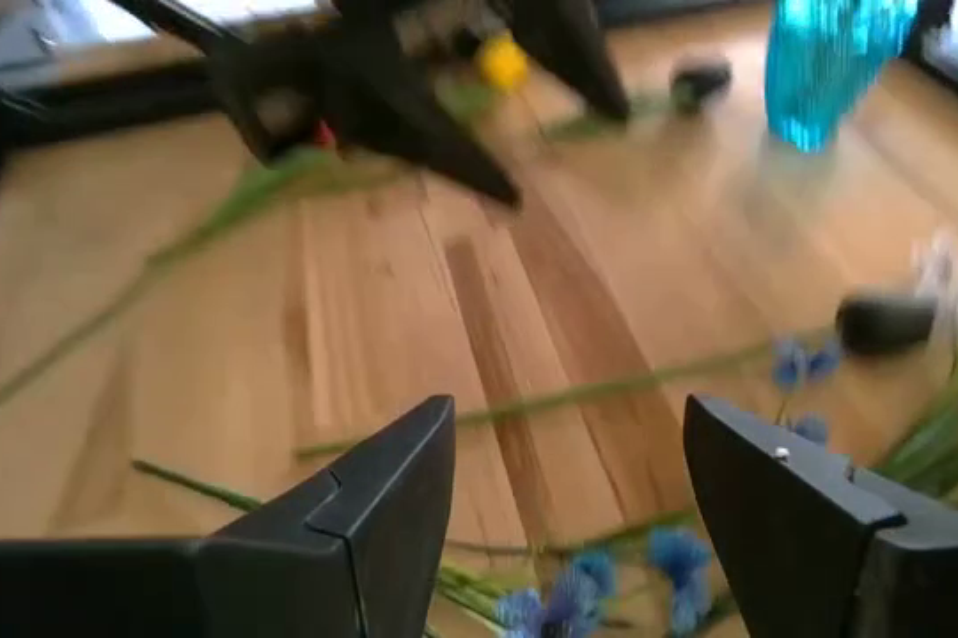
The dark tulip located at 886,319 lies roughly 9.6 inches from the fingertips.
In camera coordinates, the blue vase has a depth of 14.0 inches.
Taken left-right from the claw, the blue vase is located 7.2 inches to the right.
In the eye-in-hand camera, the up/down gap between the gripper's aim and the blue vase is 3.8 inches up.
